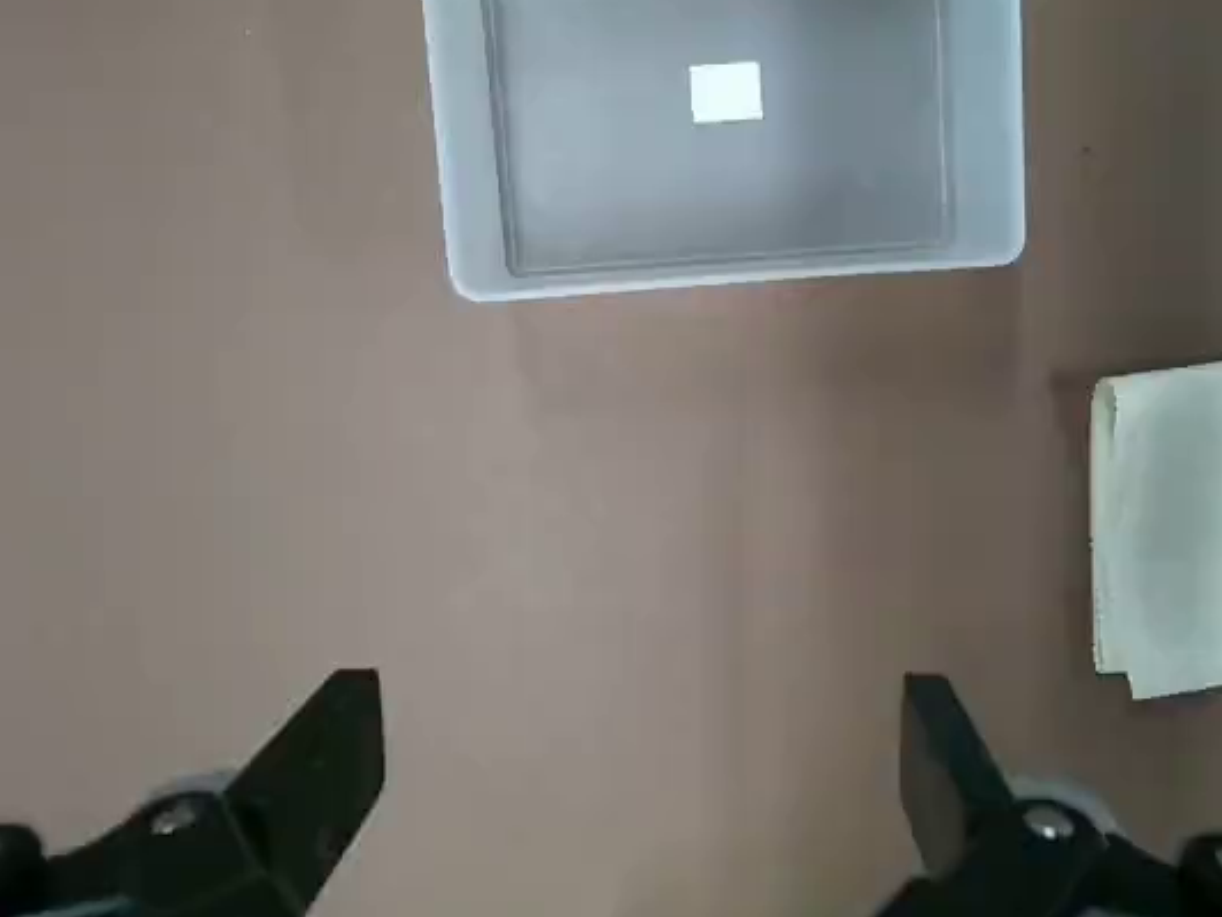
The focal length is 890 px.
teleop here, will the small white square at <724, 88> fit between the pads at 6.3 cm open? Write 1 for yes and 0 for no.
1
